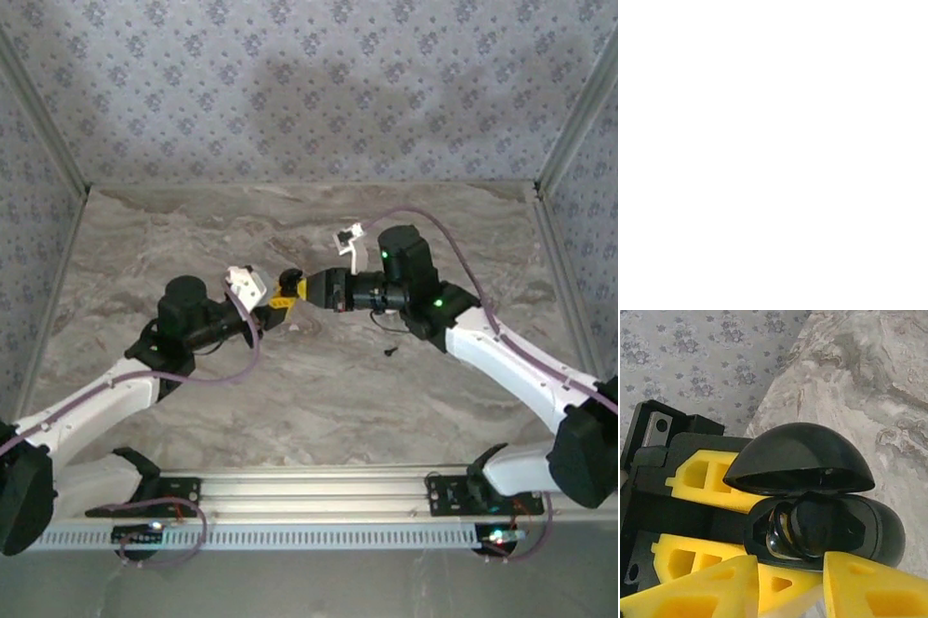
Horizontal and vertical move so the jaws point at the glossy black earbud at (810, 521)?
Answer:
right: 0.2 inches; up: 0.4 inches
